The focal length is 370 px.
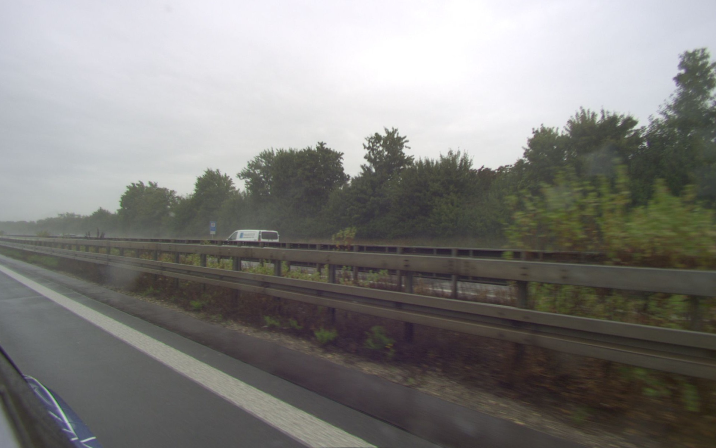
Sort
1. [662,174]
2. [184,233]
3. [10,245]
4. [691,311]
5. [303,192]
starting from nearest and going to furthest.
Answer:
1. [691,311]
2. [662,174]
3. [10,245]
4. [303,192]
5. [184,233]

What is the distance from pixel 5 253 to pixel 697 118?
149 feet

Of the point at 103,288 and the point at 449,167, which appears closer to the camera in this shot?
the point at 103,288

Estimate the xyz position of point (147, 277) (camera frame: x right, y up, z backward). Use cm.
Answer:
(-519, -134, -942)

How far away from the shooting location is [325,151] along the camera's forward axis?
1740 inches

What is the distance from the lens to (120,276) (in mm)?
11512

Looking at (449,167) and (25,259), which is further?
(449,167)

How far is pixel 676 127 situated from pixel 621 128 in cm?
281

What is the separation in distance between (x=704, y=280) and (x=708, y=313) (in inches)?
9.5

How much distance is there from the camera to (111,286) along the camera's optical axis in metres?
10.5

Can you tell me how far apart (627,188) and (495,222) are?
8.17 metres

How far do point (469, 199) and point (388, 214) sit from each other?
26.6 ft

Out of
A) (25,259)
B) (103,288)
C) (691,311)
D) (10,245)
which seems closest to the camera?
(691,311)

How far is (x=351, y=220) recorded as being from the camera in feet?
125

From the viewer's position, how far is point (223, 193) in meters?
59.5

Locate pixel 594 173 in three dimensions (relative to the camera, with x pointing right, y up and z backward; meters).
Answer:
(16.37, 3.24, -25.16)

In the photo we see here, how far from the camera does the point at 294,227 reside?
43.2m

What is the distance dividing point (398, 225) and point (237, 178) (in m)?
24.9

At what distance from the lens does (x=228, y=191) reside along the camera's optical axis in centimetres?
6316

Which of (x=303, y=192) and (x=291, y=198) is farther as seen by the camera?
(x=291, y=198)

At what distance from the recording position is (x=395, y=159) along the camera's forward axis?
38.0 m

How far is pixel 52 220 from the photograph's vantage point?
3.21 metres

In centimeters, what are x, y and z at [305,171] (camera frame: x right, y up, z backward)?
(-553, 590, -4438)
